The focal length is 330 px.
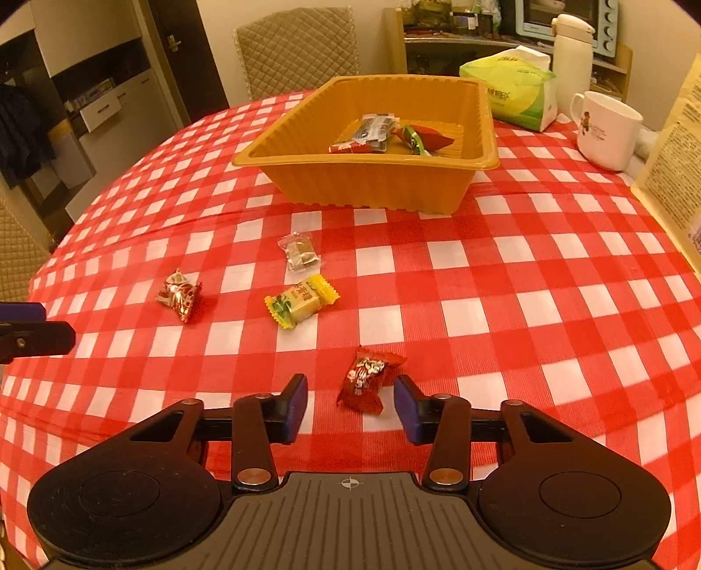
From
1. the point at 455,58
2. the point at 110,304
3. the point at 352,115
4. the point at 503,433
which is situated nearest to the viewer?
the point at 503,433

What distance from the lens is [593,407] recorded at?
148mm

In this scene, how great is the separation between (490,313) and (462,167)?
3.87 inches

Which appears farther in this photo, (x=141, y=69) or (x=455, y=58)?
(x=141, y=69)

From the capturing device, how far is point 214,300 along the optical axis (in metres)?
0.245

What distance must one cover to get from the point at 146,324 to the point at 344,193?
20.7cm

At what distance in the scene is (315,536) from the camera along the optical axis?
4.2 centimetres

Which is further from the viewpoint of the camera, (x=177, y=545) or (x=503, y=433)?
(x=503, y=433)

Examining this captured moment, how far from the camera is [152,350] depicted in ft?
0.733

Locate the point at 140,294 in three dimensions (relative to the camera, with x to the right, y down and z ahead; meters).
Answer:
(-0.200, -0.008, 0.264)

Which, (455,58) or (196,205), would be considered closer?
(196,205)

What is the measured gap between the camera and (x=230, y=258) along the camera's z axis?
271 millimetres

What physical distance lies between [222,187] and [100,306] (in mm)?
200

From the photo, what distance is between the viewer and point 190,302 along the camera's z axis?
0.233m

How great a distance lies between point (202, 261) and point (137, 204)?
23.5cm

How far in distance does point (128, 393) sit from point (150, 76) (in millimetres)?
3202

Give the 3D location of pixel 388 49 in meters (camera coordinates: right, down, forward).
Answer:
(0.151, -1.023, 1.022)

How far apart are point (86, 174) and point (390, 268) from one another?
2456 mm

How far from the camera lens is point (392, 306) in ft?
0.713

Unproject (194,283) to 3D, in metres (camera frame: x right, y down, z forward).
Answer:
(-0.136, -0.017, 0.260)

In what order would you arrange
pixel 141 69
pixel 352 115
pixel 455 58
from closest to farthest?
pixel 352 115
pixel 455 58
pixel 141 69

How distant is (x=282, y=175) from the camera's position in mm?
265

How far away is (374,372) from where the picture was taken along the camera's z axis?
0.560ft
